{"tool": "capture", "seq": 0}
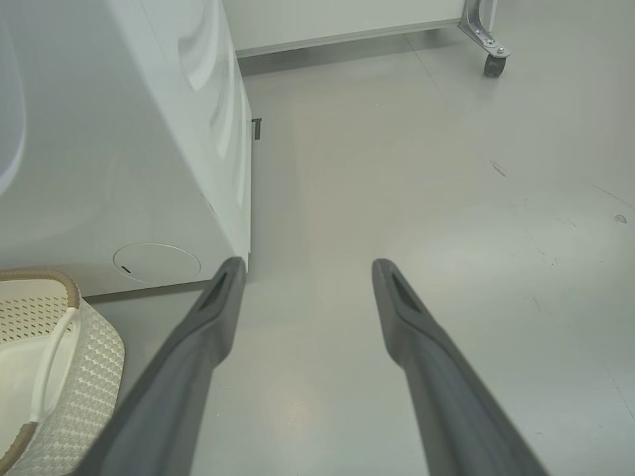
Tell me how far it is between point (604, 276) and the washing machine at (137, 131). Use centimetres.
63.4
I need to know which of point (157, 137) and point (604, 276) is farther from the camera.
point (604, 276)
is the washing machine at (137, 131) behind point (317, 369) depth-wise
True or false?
False
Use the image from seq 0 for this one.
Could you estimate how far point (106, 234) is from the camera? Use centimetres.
37.1
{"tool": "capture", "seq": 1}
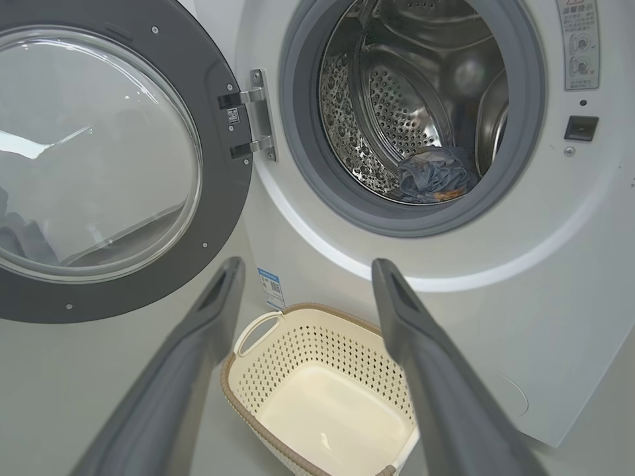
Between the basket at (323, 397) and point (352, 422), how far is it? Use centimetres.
7.2
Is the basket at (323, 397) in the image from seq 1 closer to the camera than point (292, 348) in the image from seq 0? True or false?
False
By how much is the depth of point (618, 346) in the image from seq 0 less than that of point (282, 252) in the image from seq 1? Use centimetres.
20.4
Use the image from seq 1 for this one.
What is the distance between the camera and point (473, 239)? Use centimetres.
42.7
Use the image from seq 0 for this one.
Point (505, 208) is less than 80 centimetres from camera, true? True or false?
True
